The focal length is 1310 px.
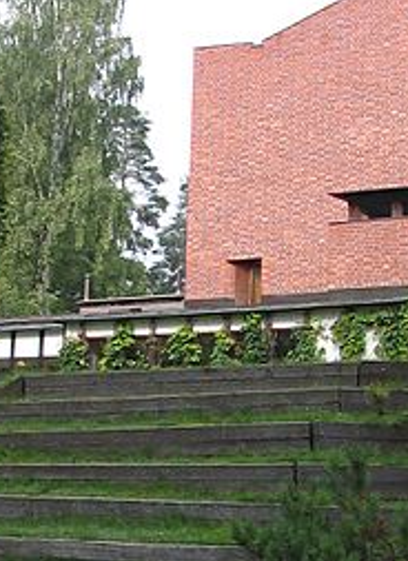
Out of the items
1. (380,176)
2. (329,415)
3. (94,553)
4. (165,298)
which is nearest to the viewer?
(94,553)

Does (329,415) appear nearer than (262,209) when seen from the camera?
Yes

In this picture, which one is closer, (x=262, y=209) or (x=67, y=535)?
(x=67, y=535)

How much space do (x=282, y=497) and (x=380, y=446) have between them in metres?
1.74

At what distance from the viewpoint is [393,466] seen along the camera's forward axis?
8.80m

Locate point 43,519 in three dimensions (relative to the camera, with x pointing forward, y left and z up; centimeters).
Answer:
(882, 110, -163)

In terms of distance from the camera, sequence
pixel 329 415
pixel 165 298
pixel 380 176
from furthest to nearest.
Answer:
1. pixel 165 298
2. pixel 380 176
3. pixel 329 415

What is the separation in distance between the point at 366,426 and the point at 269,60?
780 inches

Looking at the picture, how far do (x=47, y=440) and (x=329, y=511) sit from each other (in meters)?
3.27

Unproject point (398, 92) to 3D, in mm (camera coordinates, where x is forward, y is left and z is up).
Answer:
(26329, -3826, 3703)

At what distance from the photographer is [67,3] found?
39251mm

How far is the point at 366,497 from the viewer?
7.60 metres

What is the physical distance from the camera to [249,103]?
1121 inches

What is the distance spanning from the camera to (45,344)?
19.1 m

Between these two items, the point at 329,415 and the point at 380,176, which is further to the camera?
the point at 380,176

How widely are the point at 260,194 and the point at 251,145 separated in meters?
1.14

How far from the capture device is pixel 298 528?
7.14 m

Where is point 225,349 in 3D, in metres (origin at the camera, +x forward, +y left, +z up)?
(16.84, -0.27, -0.89)

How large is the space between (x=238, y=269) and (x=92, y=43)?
13.7m

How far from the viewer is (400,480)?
28.8ft

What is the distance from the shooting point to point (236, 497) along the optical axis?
8791 millimetres

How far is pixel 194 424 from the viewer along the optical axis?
33.5 ft

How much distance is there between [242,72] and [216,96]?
0.79 meters
